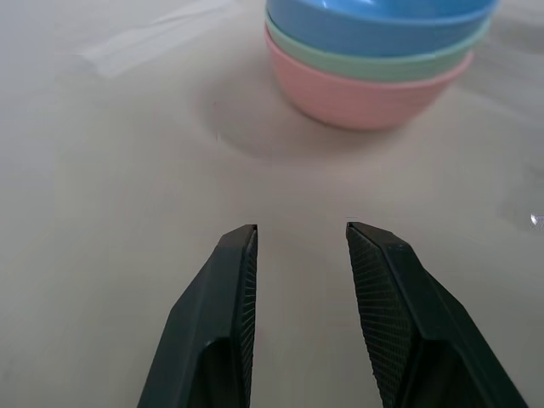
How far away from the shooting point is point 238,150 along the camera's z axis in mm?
242

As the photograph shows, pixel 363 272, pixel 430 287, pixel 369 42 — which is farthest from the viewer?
pixel 369 42

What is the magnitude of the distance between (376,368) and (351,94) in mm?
168

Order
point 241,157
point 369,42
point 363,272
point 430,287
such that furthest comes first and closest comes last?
1. point 241,157
2. point 369,42
3. point 363,272
4. point 430,287

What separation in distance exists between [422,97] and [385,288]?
0.175 metres

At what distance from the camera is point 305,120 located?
0.262 metres

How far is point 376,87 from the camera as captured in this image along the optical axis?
19.5 centimetres

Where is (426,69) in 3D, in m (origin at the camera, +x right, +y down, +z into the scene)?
(0.087, -0.076, 0.187)

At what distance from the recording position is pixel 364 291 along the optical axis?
0.086 meters

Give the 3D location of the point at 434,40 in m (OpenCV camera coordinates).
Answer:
(0.085, -0.087, 0.174)

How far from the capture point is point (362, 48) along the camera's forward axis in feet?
0.584

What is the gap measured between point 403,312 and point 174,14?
42.6 centimetres

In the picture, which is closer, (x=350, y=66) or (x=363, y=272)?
(x=363, y=272)

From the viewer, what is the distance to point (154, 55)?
32.8 centimetres

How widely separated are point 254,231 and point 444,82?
175 millimetres

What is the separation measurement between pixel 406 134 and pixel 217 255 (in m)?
0.224

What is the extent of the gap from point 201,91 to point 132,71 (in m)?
0.077

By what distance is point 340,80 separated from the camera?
197mm

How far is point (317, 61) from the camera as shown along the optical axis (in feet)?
0.639

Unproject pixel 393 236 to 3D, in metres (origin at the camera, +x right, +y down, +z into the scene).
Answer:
(0.030, 0.008, 0.082)

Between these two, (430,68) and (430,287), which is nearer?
(430,287)

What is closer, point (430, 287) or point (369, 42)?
point (430, 287)

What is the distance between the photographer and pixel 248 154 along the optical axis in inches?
9.44
